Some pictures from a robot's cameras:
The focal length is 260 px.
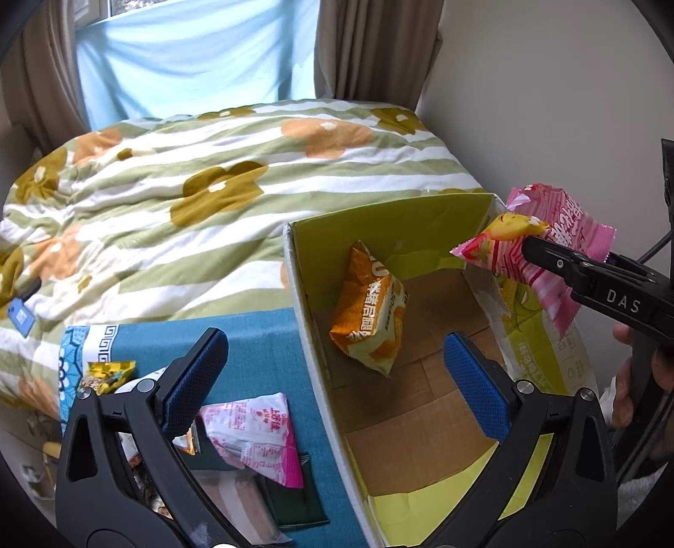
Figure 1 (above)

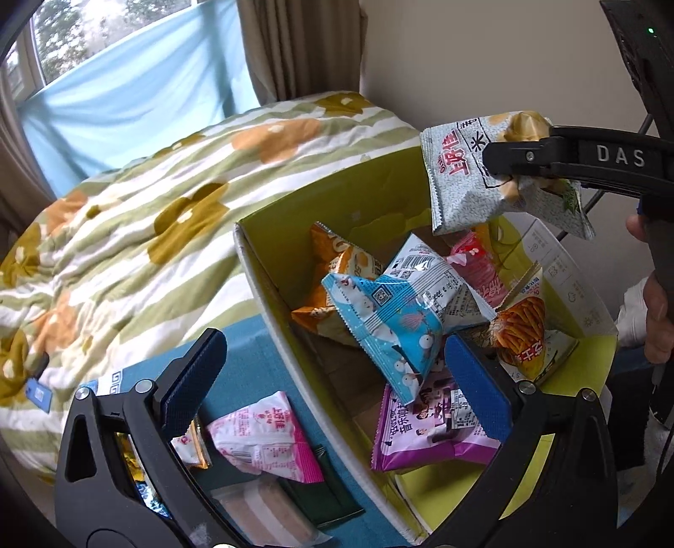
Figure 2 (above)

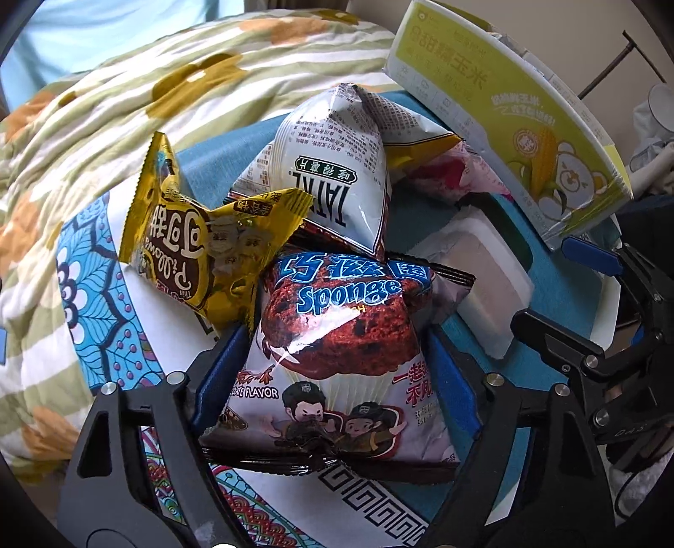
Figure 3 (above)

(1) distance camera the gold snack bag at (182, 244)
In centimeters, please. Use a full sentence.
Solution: Measured from the camera, the gold snack bag at (182, 244) is 9.6 cm away.
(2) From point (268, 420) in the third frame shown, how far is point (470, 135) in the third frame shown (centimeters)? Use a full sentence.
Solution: Measured in 3D, the distance from point (268, 420) in the third frame shown to point (470, 135) in the third frame shown is 29.2 cm.
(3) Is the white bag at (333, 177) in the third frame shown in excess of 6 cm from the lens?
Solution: Yes
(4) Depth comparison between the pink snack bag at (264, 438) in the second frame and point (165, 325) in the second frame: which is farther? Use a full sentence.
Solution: Ranking the pink snack bag at (264, 438) in the second frame and point (165, 325) in the second frame by depth, the farther comes out as point (165, 325) in the second frame.
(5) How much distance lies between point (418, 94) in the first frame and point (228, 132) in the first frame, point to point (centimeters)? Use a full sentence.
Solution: The estimated distance from point (228, 132) in the first frame to point (418, 94) in the first frame is 87.8 cm.
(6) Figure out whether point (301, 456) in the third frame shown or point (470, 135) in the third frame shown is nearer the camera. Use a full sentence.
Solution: Looking at point (470, 135) in the third frame shown and point (301, 456) in the third frame shown, what sits nearer the lens is point (301, 456) in the third frame shown.
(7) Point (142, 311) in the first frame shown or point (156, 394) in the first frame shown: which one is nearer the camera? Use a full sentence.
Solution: Of point (156, 394) in the first frame shown and point (142, 311) in the first frame shown, the one nearer the lens is point (156, 394) in the first frame shown.
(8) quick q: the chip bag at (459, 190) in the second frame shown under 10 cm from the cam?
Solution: No
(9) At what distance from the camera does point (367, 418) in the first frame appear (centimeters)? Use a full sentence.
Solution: In camera coordinates, point (367, 418) in the first frame has a depth of 23.3 cm.
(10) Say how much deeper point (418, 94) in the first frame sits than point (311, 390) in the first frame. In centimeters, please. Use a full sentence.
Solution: Compared with point (311, 390) in the first frame, point (418, 94) in the first frame is farther from the lens by 77.1 cm.
